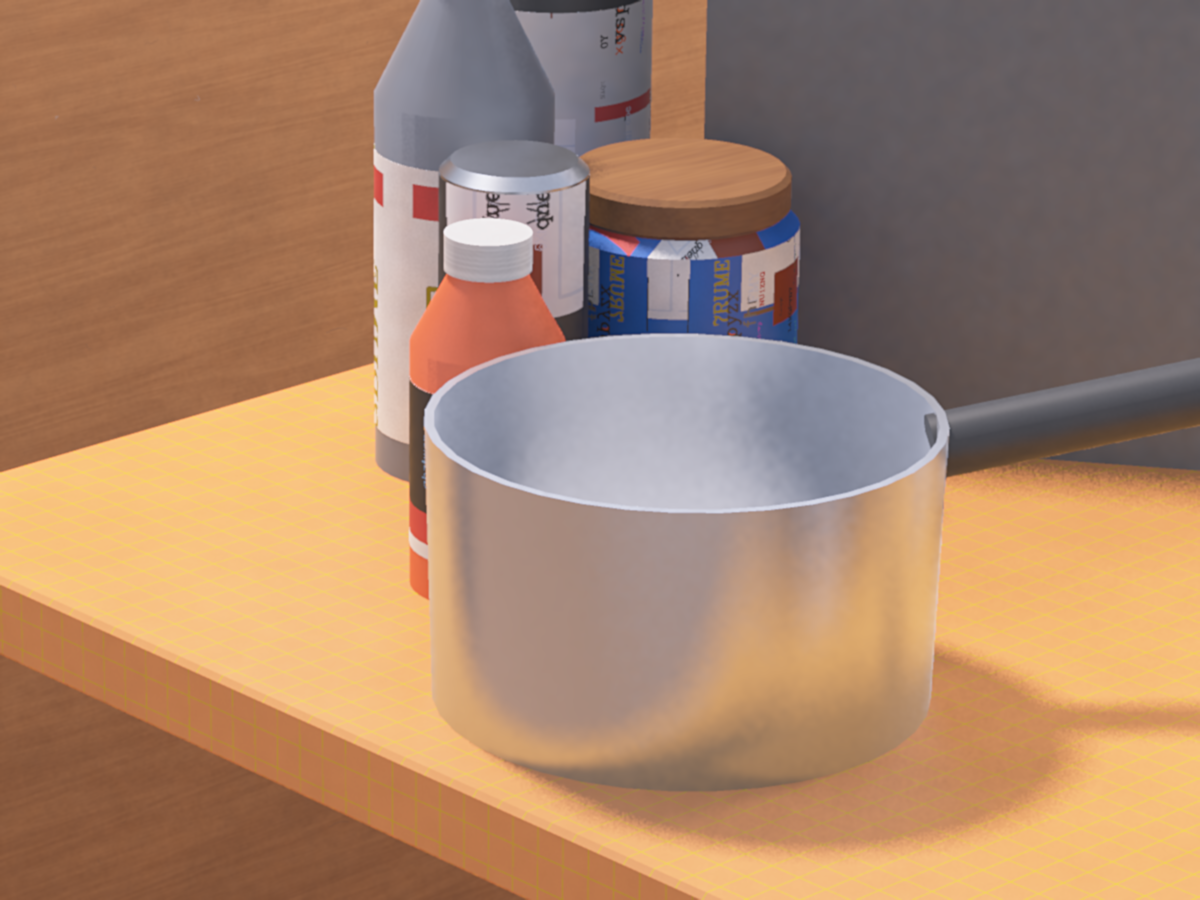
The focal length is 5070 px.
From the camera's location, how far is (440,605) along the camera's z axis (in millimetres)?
1636

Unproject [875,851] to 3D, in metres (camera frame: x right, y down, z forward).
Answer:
(0.085, 0.123, 1.558)

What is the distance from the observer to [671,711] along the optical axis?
1.588 m

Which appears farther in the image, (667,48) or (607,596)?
(667,48)

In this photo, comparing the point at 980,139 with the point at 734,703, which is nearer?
the point at 734,703

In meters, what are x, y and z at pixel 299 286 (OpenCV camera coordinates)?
(-0.139, -0.076, 2.350)

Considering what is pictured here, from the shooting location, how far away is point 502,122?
5.917ft

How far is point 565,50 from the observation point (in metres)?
1.903

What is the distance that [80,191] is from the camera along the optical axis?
224.2 centimetres

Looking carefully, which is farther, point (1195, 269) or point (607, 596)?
point (1195, 269)

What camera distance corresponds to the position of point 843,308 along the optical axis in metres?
1.880

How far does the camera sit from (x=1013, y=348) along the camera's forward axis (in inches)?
73.77

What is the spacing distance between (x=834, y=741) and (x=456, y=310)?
0.701 feet

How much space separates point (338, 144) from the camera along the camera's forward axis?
2.344m

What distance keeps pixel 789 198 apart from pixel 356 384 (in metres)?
0.221

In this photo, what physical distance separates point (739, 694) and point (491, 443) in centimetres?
15.8

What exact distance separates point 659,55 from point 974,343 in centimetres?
63.1
